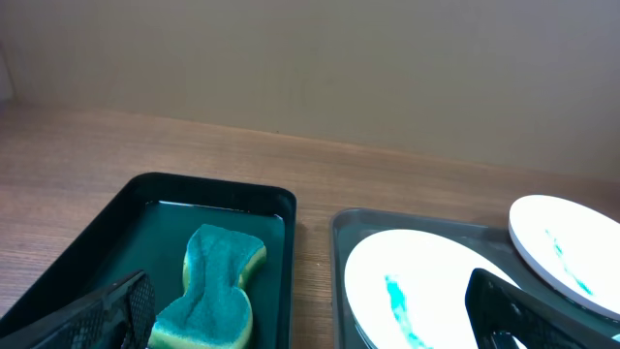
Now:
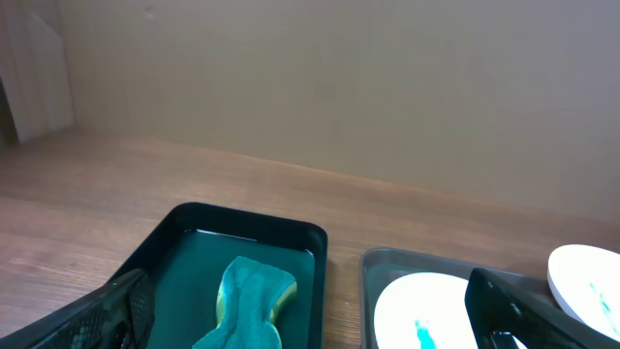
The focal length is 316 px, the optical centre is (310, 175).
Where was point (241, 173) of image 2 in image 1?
[206, 141]
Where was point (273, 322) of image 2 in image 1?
[242, 286]
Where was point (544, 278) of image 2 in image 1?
[506, 228]
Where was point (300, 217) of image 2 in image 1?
[269, 183]
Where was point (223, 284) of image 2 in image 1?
[188, 253]
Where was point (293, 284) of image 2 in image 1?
[261, 248]
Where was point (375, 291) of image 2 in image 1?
[345, 250]
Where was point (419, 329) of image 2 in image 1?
[389, 282]
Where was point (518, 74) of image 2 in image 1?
[483, 28]
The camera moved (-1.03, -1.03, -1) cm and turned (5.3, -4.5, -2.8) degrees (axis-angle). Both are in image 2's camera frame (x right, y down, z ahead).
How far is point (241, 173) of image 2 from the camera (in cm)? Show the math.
Same point in image 1: (206, 141)
Lens distortion: small
With the camera's turn undone = (206, 141) rotated by (-5.3, 4.5, 2.8) degrees = (234, 166)
Disparity in x = 234 − 241 = -7 px, too small to triangulate
Estimated depth ≈ 56.1 cm
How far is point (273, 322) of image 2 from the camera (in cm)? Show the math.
Same point in image 1: (242, 286)
Lens distortion: small
With the camera's turn undone = (242, 286) rotated by (-5.3, 4.5, 2.8) degrees = (259, 315)
Disparity in x = 259 − 273 = -14 px
Pixels from centre = 259 − 310 = -51 px
Depth = (focal length × move right − pixels from centre × move ahead) / disparity = (316 × (-1.03) − (-51) × (-1)) / (-14) = (-325.48 − 51) / (-14) = -376.48 / (-14) = 26.9 cm
